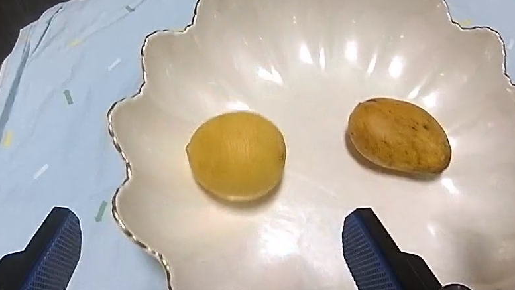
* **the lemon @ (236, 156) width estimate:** 5.7 centimetres
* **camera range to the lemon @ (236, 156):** 22.6 centimetres
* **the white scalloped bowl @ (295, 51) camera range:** 31.3 centimetres
